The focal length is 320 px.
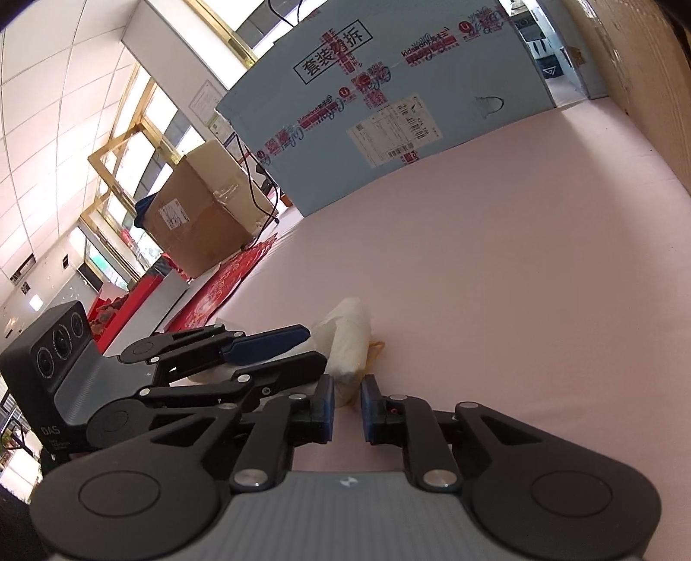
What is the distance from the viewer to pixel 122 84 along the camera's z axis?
2052 millimetres

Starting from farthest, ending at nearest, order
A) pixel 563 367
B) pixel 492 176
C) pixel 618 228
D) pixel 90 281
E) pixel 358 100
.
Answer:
pixel 90 281 > pixel 358 100 > pixel 492 176 > pixel 618 228 > pixel 563 367

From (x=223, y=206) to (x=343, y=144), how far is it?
0.394 meters

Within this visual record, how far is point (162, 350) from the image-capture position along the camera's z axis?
0.679ft

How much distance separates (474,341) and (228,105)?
55.7 centimetres

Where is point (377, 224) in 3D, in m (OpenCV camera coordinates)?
(0.034, -0.090, 0.345)

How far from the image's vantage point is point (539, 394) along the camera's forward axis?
0.110 meters

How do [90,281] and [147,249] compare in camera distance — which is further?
[90,281]

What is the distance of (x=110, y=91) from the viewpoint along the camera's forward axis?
1.985m

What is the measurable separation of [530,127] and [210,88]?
217.0 centimetres

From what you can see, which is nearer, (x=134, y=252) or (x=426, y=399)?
(x=426, y=399)

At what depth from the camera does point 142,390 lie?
0.158 m

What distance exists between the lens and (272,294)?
386 mm

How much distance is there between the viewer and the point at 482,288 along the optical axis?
0.176 metres

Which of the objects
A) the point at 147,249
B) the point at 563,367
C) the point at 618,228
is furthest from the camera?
the point at 147,249

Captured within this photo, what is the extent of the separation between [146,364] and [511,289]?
0.767 ft

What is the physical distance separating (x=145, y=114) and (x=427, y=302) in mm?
3846

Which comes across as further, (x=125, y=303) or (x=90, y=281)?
(x=90, y=281)

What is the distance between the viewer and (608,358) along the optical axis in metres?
0.097

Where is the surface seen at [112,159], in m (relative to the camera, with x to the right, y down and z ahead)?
(-2.824, -1.788, 2.836)

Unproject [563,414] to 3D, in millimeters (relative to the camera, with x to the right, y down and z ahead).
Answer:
(82, 41, 97)

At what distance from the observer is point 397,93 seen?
0.372m

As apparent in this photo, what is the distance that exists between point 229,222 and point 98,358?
0.633m
